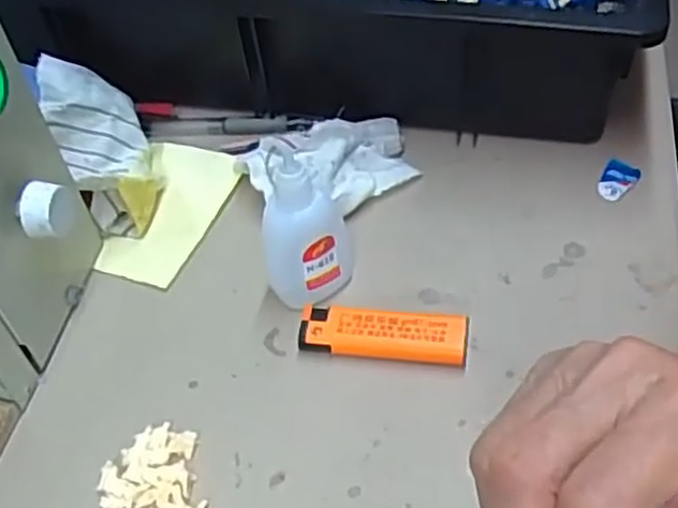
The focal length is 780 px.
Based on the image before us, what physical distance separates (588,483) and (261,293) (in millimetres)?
236

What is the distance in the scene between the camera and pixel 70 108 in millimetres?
466

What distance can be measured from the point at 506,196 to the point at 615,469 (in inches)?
10.26

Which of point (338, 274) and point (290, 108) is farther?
point (290, 108)

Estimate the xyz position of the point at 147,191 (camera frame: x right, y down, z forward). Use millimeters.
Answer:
(-105, -35, 431)

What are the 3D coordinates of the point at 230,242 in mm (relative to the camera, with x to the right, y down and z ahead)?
(-60, -6, 433)

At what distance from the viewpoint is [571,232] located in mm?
418

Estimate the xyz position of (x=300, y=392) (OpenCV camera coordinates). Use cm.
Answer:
(-1.8, 6.6, 37.0)

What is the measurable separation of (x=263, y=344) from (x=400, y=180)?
12.9 cm

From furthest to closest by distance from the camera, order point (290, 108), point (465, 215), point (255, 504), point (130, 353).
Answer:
1. point (290, 108)
2. point (465, 215)
3. point (130, 353)
4. point (255, 504)

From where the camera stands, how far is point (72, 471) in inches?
13.83

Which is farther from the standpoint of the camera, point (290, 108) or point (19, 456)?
point (290, 108)

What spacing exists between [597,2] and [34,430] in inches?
16.32

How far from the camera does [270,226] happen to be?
370mm

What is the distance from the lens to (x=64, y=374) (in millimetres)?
386

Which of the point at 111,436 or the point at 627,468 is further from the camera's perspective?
the point at 111,436

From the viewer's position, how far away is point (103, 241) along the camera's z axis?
17.29 inches

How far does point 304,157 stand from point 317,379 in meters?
0.136

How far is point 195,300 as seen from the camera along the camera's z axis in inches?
16.23

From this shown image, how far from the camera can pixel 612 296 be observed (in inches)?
15.25

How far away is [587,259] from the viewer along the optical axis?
0.405 metres

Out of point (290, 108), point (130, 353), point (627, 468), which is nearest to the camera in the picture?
point (627, 468)

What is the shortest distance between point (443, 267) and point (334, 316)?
0.227 feet
